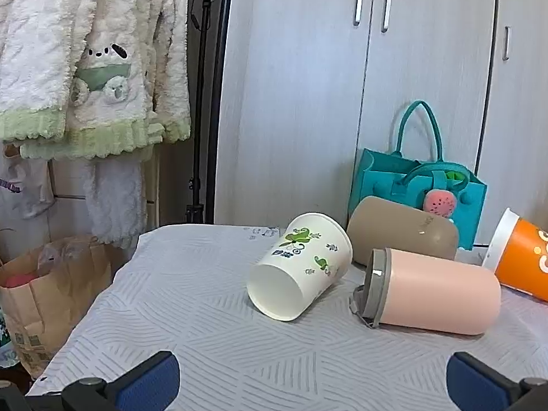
Operator: the beige cup at (x=407, y=289) how wide
(Unit: millimeters) Reply in plain English.
Robot: It measures about 59 millimetres.
Operator: Please compare the beige cup at (x=407, y=289) and the orange cup at (x=532, y=262) and say which is nearer to the camera. Reply in plain English.
Robot: The beige cup is in front.
Operator: Tell me how far into the scene the tan cup at (x=379, y=224) sits, measured from the camera. (Unit: millimeters) Reply in plain English.
Robot: About 423 millimetres from the camera.
